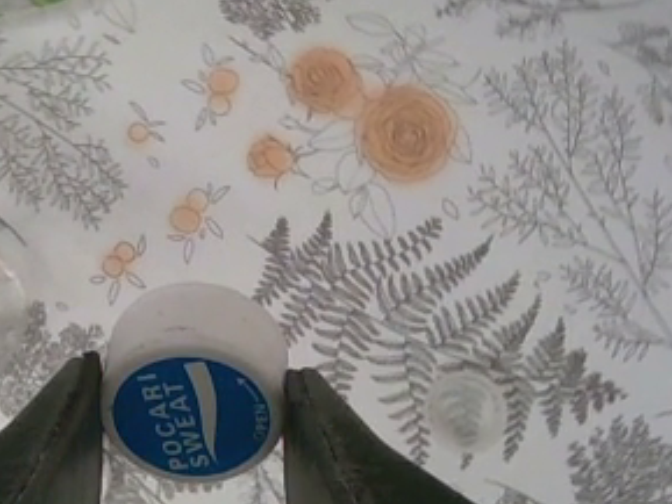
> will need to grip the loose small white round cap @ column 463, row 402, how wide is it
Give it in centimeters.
3.4 centimeters.
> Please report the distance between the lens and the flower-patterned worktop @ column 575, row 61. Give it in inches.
14.7 inches.
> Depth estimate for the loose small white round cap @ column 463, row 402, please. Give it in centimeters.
37.6 centimeters.
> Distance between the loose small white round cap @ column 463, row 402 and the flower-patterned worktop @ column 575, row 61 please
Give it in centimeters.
14.8 centimeters.
